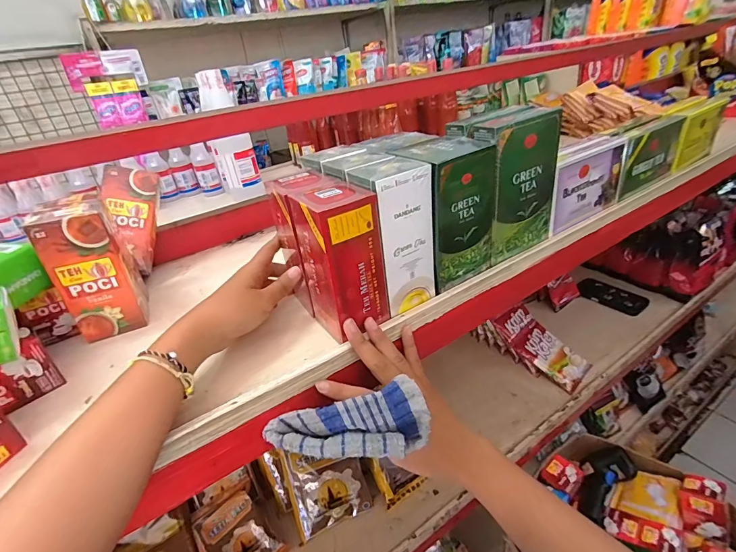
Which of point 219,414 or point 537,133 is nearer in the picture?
point 219,414

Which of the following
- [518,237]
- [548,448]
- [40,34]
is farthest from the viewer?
[40,34]

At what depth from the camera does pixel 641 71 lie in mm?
1254

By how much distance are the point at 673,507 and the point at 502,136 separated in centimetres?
71.0

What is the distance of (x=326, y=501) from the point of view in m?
0.588

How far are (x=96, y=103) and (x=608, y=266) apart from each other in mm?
1711

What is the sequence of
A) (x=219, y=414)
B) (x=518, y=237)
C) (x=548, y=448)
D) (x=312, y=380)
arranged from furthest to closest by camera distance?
(x=548, y=448), (x=518, y=237), (x=312, y=380), (x=219, y=414)

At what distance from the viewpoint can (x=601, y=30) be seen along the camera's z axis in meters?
1.423

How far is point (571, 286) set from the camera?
39.48 inches

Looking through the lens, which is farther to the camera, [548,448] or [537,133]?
[548,448]

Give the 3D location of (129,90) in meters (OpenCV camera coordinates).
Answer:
(-0.824, -0.640, 1.313)

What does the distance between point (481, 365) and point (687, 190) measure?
0.522 m

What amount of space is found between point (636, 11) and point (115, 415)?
5.986ft

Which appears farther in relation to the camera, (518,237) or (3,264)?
(518,237)

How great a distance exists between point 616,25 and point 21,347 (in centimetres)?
186.9

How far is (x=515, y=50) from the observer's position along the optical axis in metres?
1.272

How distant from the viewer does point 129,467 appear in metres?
0.243

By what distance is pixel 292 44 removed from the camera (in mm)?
1970

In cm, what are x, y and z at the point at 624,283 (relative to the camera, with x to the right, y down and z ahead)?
(69.5, 1.9, 103.1)

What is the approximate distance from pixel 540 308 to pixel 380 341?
31.93 inches

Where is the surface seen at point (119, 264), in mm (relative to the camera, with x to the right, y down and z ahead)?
(-265, -13, 406)

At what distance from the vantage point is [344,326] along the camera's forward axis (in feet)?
1.123

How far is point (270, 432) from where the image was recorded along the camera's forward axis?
0.966ft
